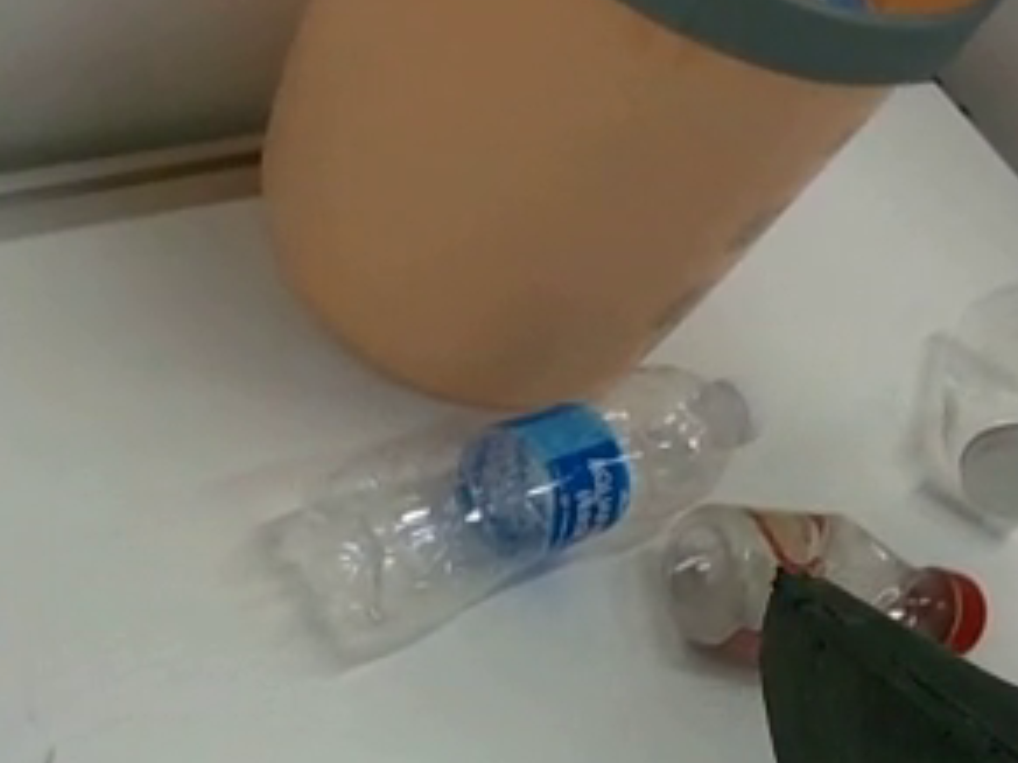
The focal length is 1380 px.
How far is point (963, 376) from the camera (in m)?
0.73
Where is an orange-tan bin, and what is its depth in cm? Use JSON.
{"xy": [571, 68], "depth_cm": 44.5}
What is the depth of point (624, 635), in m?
0.57
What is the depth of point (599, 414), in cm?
55.6
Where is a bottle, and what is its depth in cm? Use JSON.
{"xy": [442, 519], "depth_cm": 56.6}
